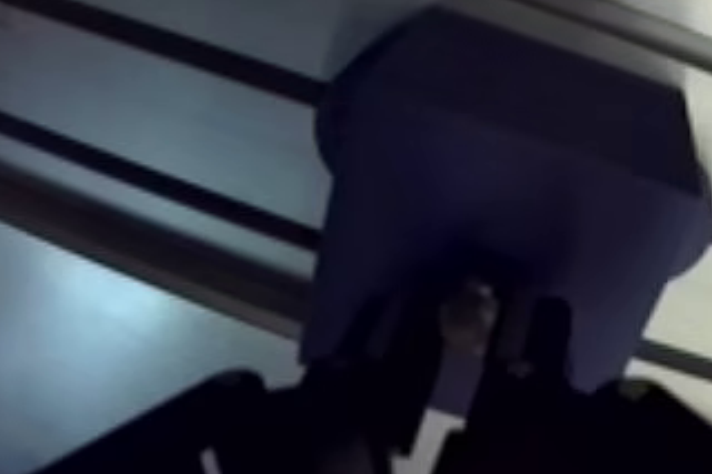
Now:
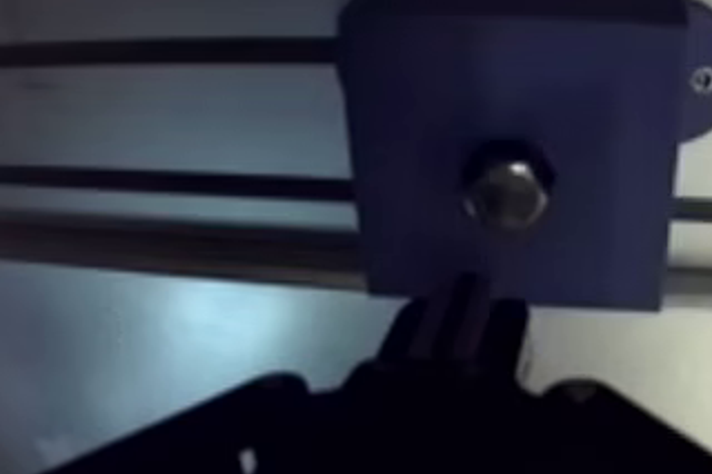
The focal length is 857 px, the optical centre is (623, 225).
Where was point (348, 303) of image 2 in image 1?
[263, 341]
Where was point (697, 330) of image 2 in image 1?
hidden
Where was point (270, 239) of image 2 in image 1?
[200, 254]
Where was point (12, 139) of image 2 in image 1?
out of view
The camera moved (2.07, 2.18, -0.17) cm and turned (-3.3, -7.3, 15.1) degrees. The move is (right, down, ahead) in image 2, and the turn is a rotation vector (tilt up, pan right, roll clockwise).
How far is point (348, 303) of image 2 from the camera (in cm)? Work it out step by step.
Match in image 1: (263, 341)
Lens distortion: too large to triangulate
Estimated depth ≈ 28.4 cm
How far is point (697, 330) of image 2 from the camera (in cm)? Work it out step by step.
Match in image 1: hidden, so can't triangulate
Estimated depth ≈ 29.1 cm
